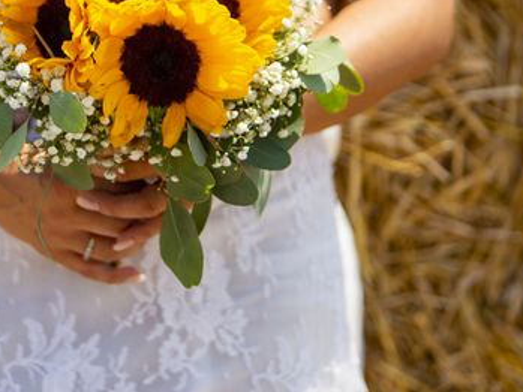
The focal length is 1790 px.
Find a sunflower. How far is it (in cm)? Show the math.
Position in the image: (171, 66)
Edge pixels: (90, 90), (245, 44)
Apparent size = √((245 − 90)² + (90 − 44)²) = 162 px
Actual size ≈ 10.7 cm
Depth = focal length × actual size ÷ apparent size = 1790 × 10.7 ÷ 162 = 118.2 cm
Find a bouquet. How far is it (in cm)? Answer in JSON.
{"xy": [138, 39], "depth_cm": 119.0}
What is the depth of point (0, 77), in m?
1.227
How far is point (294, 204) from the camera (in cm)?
152.4
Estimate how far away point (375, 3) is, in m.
1.478
